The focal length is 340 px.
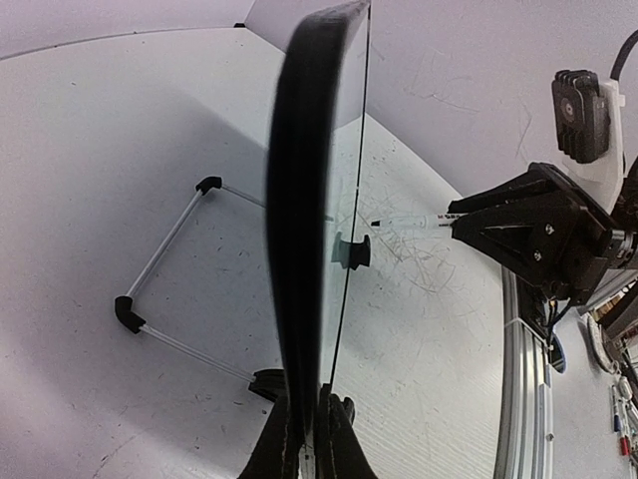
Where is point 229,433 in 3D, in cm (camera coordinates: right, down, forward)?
(-5.0, 12.3, 18.0)

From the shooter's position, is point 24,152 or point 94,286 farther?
point 24,152

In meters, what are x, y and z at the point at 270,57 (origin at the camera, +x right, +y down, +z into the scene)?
(-0.078, -0.346, 0.604)

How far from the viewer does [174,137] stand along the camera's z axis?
1.050ft

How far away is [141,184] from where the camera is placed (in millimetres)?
262

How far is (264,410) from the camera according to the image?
201mm

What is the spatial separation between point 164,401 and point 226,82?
16.66 inches

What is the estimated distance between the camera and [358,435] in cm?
22.1

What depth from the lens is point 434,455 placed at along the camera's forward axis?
237mm

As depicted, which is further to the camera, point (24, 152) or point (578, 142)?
point (24, 152)

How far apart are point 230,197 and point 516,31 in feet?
1.98

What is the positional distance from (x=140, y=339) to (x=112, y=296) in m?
0.03

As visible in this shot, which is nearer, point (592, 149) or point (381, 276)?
point (592, 149)

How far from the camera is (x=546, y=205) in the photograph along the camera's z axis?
0.18 metres

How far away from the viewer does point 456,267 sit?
1.477ft

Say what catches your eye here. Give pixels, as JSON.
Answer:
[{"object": "board", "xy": [312, 180]}, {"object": "marker", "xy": [409, 222]}, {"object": "wire stand", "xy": [179, 222]}]

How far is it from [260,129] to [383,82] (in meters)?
0.37

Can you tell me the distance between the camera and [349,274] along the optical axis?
32.8 cm
